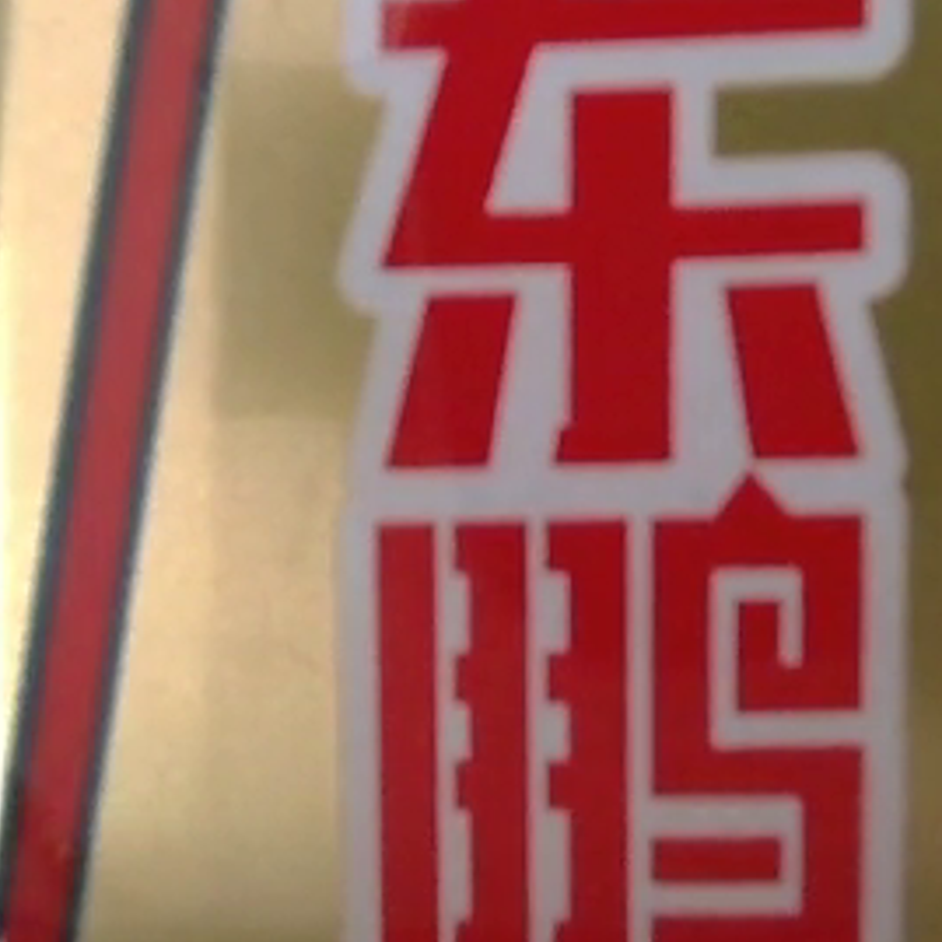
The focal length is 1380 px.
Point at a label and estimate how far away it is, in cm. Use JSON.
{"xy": [625, 527], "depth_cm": 4.9}
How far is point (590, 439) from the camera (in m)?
0.050
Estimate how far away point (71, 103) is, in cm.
5.1
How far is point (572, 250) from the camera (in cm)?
4.9
